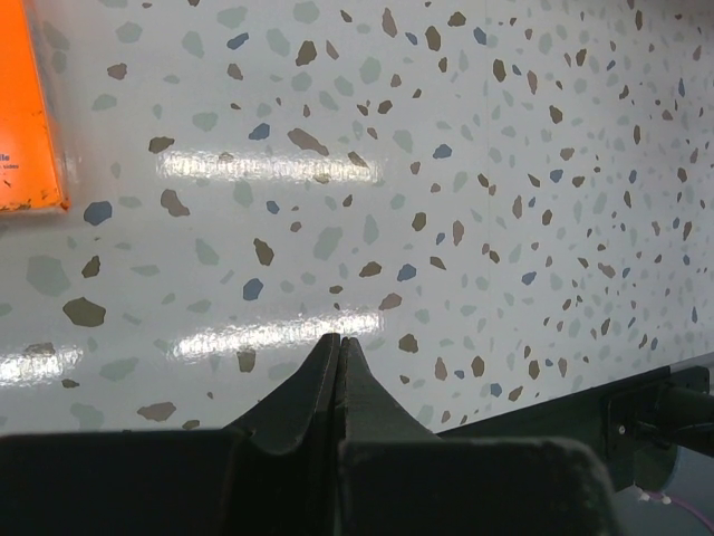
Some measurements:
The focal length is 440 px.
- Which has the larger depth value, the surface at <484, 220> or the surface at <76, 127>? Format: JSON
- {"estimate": "surface at <484, 220>"}
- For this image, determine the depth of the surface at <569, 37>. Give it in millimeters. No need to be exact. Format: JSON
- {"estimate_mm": 411}
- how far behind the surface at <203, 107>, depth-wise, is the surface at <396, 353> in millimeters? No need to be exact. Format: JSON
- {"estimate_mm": 74}
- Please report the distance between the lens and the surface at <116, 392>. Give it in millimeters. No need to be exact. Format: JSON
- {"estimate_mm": 256}
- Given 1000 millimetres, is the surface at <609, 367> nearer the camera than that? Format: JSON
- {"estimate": true}
